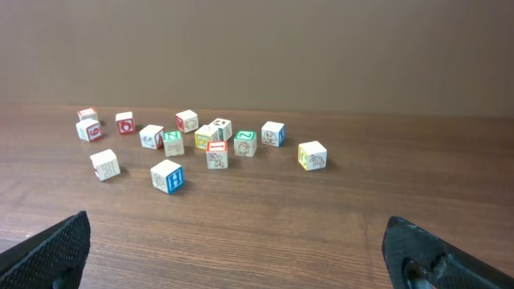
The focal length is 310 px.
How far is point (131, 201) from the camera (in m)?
0.394
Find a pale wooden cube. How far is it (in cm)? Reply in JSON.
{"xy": [104, 161], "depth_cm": 43.7}
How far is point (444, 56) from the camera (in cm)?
53.4
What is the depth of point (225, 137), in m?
0.518
